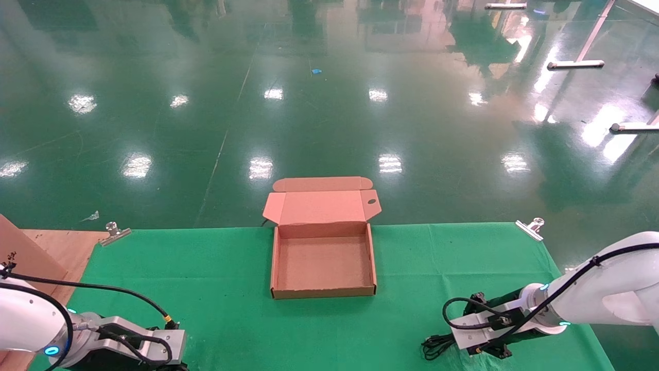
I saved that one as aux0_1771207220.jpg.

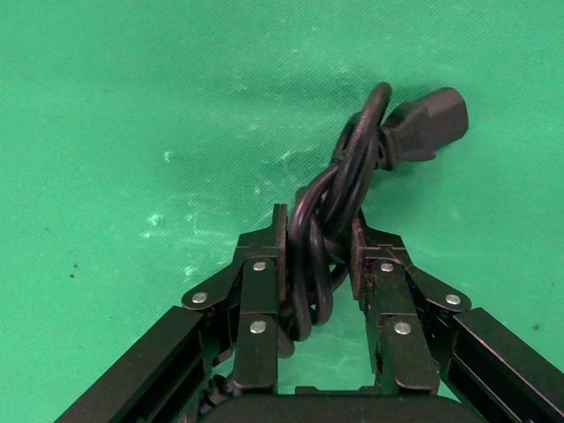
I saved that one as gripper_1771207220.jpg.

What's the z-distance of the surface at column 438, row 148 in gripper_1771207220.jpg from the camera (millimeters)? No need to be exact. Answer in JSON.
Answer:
{"answer_mm": 157}
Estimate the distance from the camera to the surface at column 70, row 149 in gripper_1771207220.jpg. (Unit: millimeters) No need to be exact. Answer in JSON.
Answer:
{"answer_mm": 177}
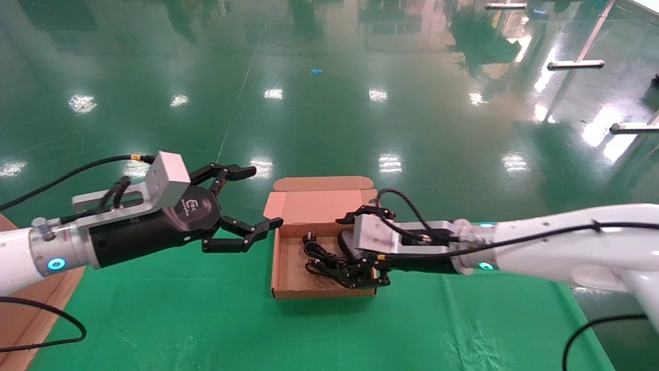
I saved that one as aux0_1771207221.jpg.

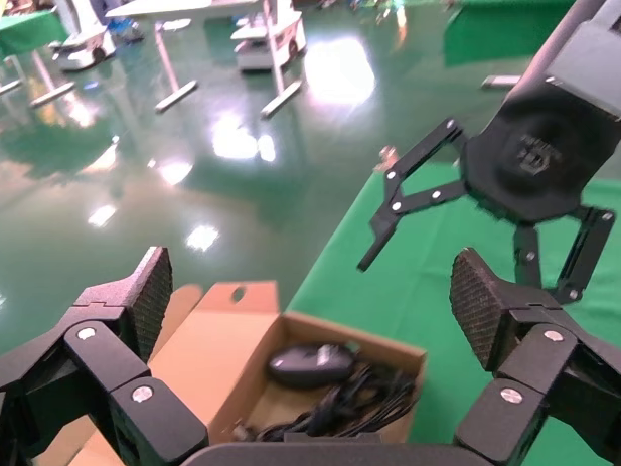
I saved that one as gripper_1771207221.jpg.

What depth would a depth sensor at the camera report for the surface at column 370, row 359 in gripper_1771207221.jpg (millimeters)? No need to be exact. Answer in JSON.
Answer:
{"answer_mm": 511}
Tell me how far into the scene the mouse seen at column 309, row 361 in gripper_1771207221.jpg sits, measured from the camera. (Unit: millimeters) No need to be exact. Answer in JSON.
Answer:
{"answer_mm": 516}
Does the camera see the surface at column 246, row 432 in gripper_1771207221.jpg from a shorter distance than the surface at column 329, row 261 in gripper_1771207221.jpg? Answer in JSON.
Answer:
{"answer": true}
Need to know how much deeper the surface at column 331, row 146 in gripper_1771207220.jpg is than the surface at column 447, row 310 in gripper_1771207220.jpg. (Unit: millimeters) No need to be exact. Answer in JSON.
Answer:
{"answer_mm": 70}
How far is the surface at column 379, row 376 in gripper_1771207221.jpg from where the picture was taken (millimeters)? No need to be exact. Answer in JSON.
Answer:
{"answer_mm": 495}
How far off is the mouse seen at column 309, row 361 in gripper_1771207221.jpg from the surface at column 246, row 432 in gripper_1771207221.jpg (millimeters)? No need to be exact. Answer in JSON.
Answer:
{"answer_mm": 106}
